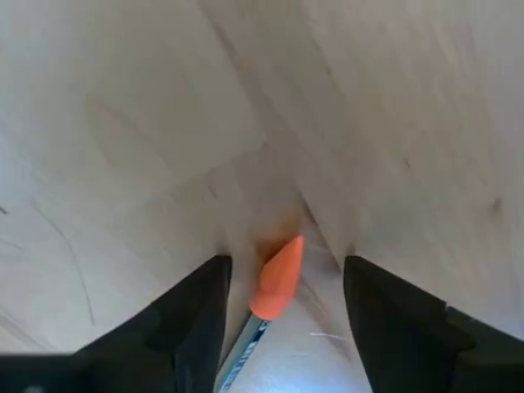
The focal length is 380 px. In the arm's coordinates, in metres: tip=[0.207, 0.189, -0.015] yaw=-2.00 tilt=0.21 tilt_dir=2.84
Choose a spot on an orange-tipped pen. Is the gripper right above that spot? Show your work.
Orange-tipped pen: pixel (277, 279)
Where the gripper would land: (288, 273)
Error right in the image ≈ -0.004 m
Error up in the image ≈ -0.001 m
Image right, in the arm's axes = (cos(yaw), sin(yaw)) = (cos(-2.00), sin(-2.00)) = (-0.416, -0.909)
Image up, in the arm's axes = (-sin(yaw), cos(yaw)) = (0.909, -0.416)
Move = error right * image right + error up * image up = -0.004 * (-0.416, -0.909) + (-0.001) * (0.909, -0.416) = (0.001, 0.004) m
Goal = tip + move = (0.207, 0.189) + (0.001, 0.004) = (0.208, 0.193) m
Length of the move = sqrt(0.001^2 + 0.004^2) = 0.004 m
Lined up (within 0.02 m)? 0.004 < 0.02, so yes
